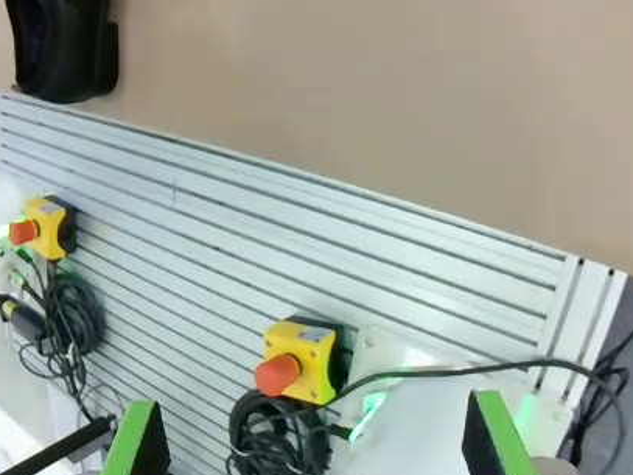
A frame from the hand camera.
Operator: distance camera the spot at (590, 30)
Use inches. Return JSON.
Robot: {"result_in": 12.2}
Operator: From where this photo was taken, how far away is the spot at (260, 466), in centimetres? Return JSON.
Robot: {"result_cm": 71.3}
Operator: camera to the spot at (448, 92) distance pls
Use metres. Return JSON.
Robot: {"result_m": 0.369}
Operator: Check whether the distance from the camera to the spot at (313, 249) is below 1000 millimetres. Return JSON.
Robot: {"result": true}
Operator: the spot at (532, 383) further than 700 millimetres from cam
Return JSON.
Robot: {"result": false}
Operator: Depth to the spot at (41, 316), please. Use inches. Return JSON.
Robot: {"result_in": 37.7}
